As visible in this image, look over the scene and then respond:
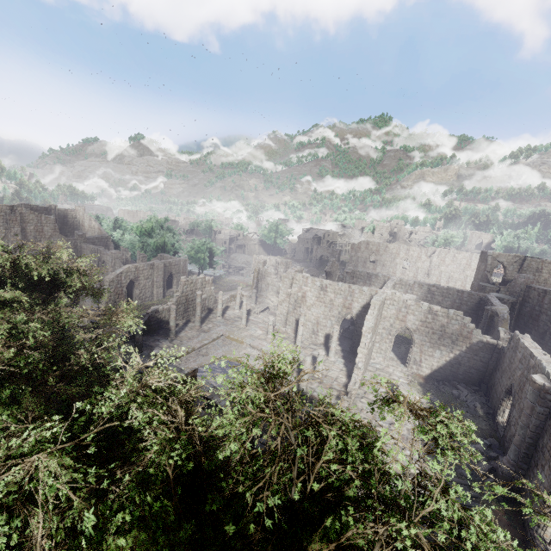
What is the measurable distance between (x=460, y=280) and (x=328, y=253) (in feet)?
107

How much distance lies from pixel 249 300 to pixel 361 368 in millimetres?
22145

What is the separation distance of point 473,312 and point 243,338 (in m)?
25.4

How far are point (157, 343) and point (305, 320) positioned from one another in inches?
590

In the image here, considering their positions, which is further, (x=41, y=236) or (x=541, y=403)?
(x=41, y=236)

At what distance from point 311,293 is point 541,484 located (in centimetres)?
2042

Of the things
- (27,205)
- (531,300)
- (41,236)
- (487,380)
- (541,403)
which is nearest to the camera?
(541,403)

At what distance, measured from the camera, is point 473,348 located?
75.0 feet

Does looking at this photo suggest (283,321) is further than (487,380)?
Yes

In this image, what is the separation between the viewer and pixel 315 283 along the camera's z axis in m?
29.1

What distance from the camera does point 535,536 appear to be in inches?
457

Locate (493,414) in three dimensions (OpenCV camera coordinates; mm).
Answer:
(15547, 9904, 19625)

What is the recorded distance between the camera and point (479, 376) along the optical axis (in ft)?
75.4

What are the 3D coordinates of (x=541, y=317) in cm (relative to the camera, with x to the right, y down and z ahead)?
(2608, 409, 2697)

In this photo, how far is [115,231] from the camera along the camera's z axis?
248ft

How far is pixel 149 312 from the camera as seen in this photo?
88.7 ft

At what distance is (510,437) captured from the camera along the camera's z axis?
16.2 metres

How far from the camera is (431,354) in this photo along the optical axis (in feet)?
80.5

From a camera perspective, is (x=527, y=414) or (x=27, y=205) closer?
(x=527, y=414)

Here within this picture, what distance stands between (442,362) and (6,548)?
2755cm

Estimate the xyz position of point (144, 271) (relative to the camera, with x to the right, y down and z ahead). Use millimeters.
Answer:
(-18705, -552, 39250)

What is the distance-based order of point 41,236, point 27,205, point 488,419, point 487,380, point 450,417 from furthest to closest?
point 27,205
point 41,236
point 487,380
point 488,419
point 450,417

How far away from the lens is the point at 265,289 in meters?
43.4
